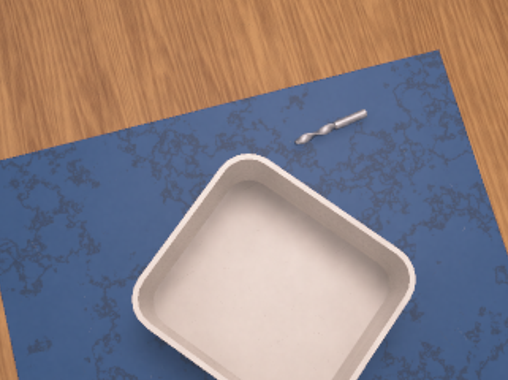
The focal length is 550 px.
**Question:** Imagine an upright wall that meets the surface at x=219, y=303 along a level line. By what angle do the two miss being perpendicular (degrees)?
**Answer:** Approx. 0°

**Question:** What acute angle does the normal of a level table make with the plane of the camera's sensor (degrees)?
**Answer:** Approx. 76°

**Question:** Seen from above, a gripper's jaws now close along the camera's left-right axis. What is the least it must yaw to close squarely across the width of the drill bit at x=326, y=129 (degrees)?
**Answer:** Approx. 66°

